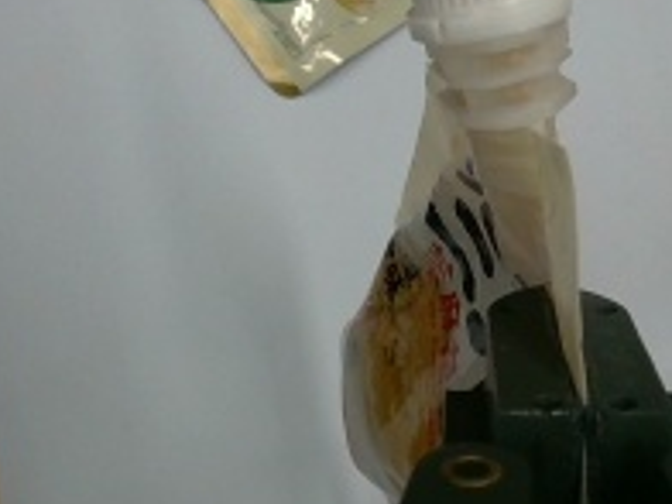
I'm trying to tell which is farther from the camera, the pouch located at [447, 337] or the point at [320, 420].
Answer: point at [320, 420]
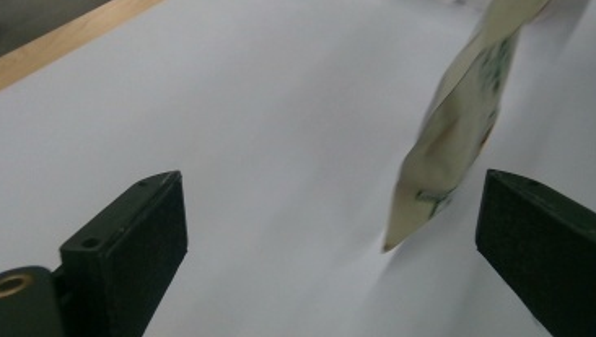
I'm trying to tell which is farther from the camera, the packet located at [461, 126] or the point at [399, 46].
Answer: point at [399, 46]
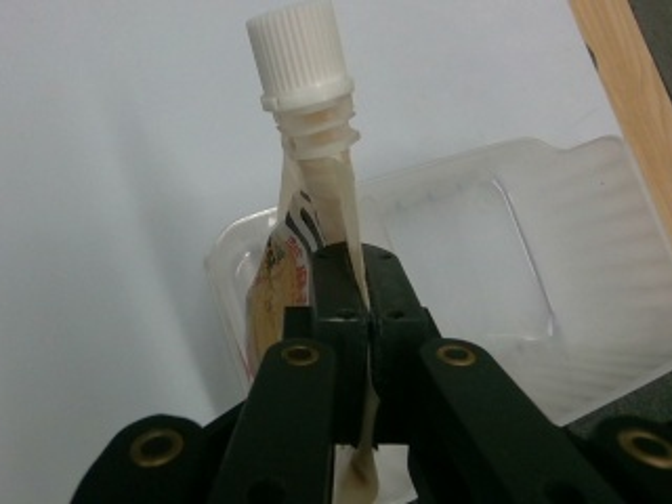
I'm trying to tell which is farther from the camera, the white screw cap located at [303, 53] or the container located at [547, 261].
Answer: container
